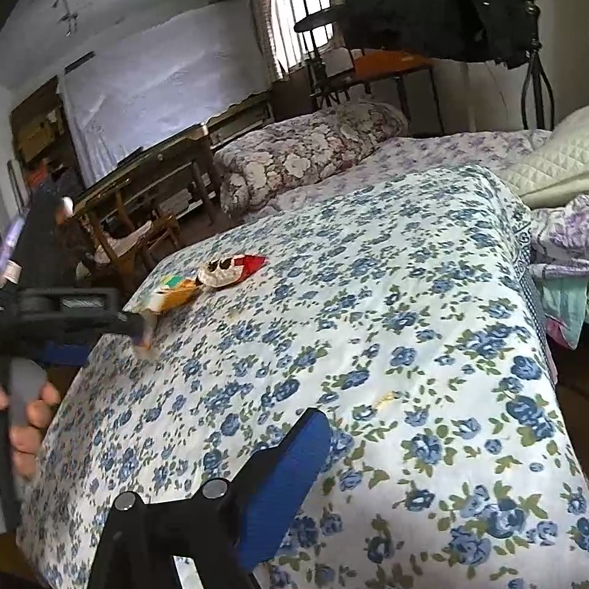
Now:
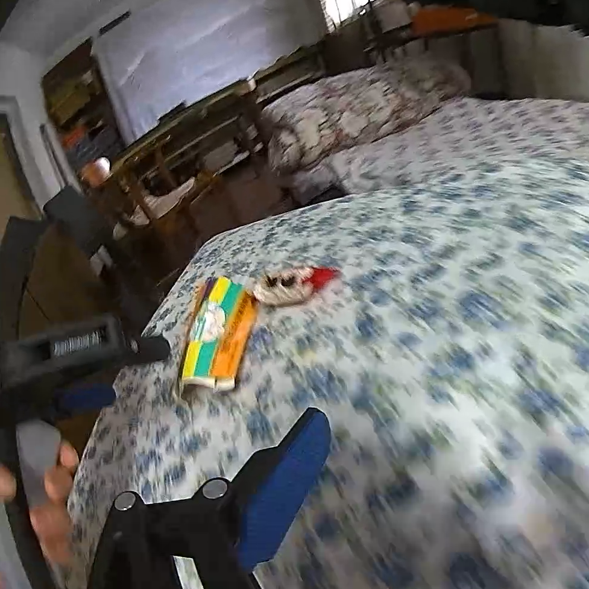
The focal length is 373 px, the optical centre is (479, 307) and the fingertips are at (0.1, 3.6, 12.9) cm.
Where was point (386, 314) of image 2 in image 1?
[297, 282]
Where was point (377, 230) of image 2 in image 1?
[299, 231]
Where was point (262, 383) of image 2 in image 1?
[199, 340]
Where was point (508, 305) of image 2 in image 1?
[389, 263]
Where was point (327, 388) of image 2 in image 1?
[246, 335]
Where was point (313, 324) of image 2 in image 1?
[242, 297]
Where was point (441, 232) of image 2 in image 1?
[348, 226]
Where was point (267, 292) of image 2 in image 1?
[208, 275]
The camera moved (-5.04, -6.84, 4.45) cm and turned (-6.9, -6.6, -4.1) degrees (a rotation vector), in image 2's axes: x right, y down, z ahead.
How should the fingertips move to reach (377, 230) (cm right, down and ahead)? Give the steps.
Same point in image 1: (299, 231)
Lens distortion: too large to triangulate
Estimated depth ~ 32.4 cm
Right of the camera ~ -9.2 cm
Down from the camera ~ -7.0 cm
Offset = (right, down, depth) - fingertips = (-9.2, -7.0, 32.4) - (0.1, 3.6, 12.9) = (-9.3, -10.6, 19.5) cm
Between the fingers? no
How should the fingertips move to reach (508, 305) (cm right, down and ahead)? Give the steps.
Same point in image 1: (389, 263)
Lens distortion: small
With the camera's turn undone = (389, 263) rotated by (6.9, 6.6, 4.1) degrees = (437, 213)
Shift in y = 213 - 305 = -92 px
Pixels from centre = 213 - 307 = -94 px
Depth = (focal length * move down - pixels from centre * move ahead) / shift = (373 * (-6.84) - (-94) * 4.45) / (-92) = (-2551.32 - (-418.3)) / (-92) = -2133.02 / (-92) = 23.2 cm
Right of the camera = (x - centre x) * depth / focal length = (508 - 479) * 23.2 / 373 = 1.8 cm
Down from the camera = (y - centre y) * depth / focal length = (305 - 307) * 23.2 / 373 = -0.1 cm
Offset = (right, down, depth) - fingertips = (1.8, -0.1, 23.2) - (0.1, 3.6, 12.9) = (1.7, -3.7, 10.3) cm
Between the fingers? no
